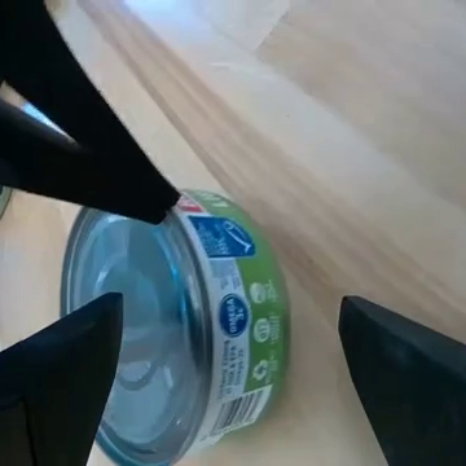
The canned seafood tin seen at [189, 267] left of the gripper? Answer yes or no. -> Yes.
